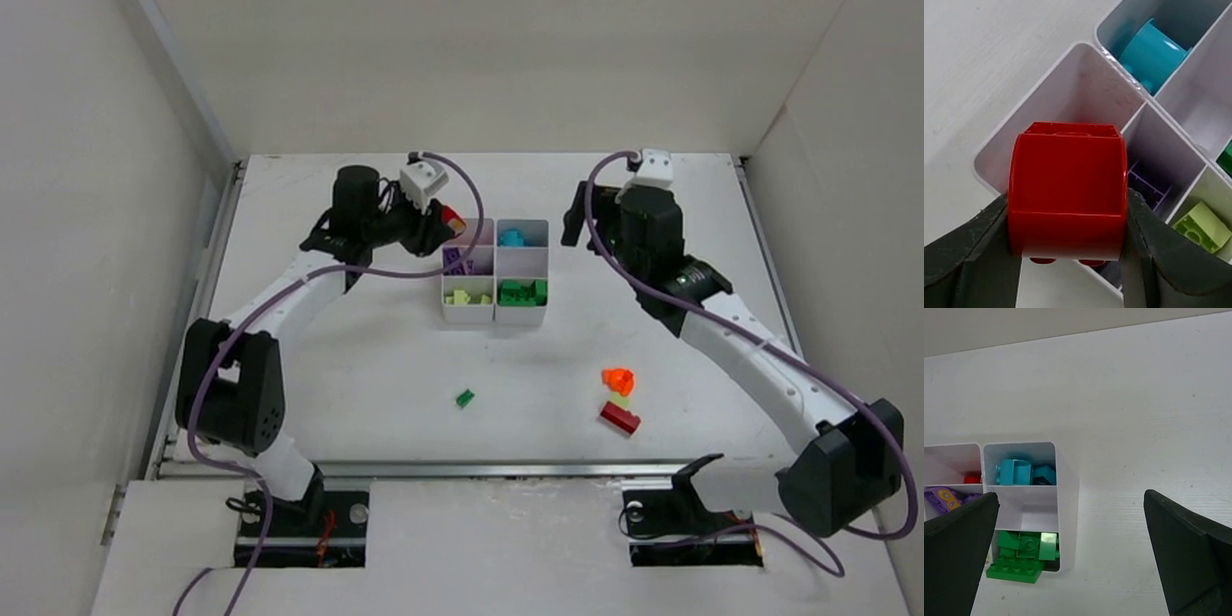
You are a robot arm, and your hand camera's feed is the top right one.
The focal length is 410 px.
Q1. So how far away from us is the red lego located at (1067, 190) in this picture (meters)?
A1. 0.120 meters.

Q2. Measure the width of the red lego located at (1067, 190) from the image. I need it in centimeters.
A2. Approximately 3.4 centimeters.

